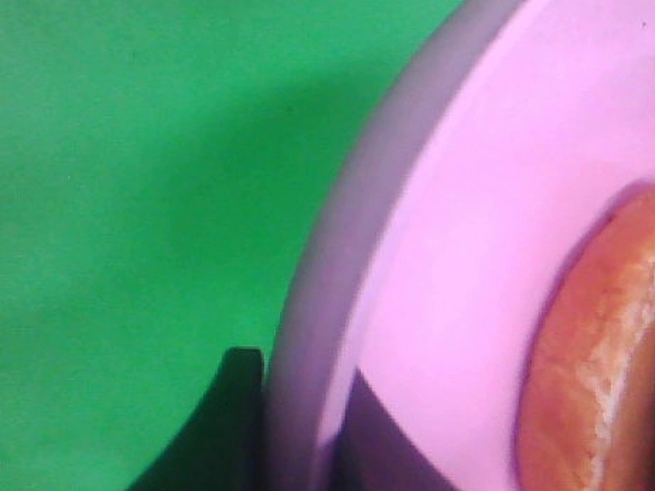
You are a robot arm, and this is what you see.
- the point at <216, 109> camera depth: 11.0 inches
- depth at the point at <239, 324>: 12.3 inches
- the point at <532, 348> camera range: 6.8 inches
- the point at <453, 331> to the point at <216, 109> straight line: 6.3 inches
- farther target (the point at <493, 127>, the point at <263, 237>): the point at <263, 237>
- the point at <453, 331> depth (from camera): 6.1 inches
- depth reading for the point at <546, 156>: 6.3 inches
